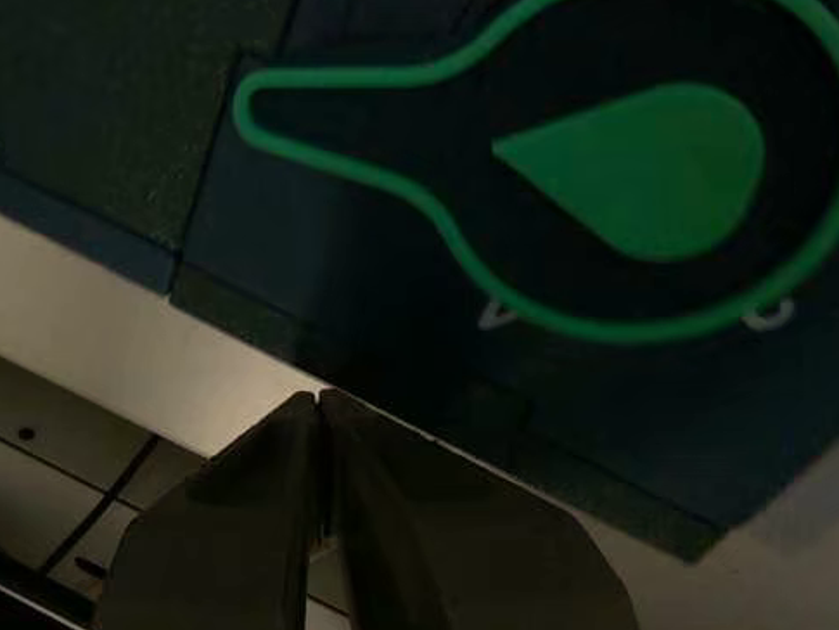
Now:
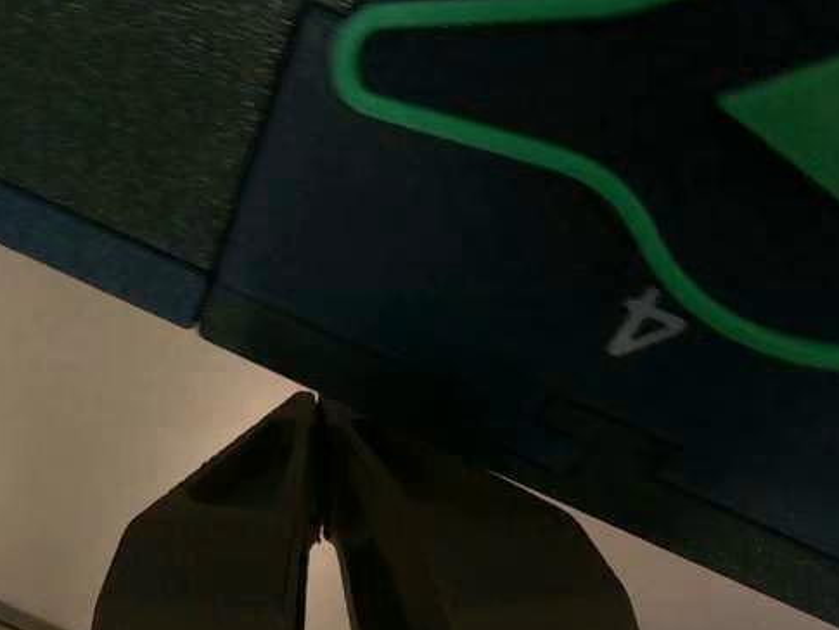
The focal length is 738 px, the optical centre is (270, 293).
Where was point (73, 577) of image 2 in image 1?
[128, 339]
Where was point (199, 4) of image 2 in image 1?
moved
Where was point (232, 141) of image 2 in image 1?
moved
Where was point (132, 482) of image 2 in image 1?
hidden
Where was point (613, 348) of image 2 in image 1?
moved
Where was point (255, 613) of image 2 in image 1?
on the gripper
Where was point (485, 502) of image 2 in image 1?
on the gripper
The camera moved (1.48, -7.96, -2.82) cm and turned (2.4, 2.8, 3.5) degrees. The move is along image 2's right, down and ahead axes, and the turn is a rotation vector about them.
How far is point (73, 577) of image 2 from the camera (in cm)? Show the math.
Same point in image 1: (128, 339)
Lens distortion: small
Without the rotation = (128, 339) rotated by (-2.4, -2.8, -3.5) degrees = (94, 381)
Parallax in y = 381 - 577 = -196 px
Pixels from centre = 381 - 293 = 88 px
Depth = (focal length * move down - pixels from centre * move ahead) / parallax = (738 * (-7.96) - 88 * (-2.82)) / (-196) = (-5874.48 - (-248.16)) / (-196) = -5626.32 / (-196) = 28.7 cm
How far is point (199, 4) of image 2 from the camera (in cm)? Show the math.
Same point in image 1: it moved, so can't triangulate
Depth by eye: about 8.6 cm
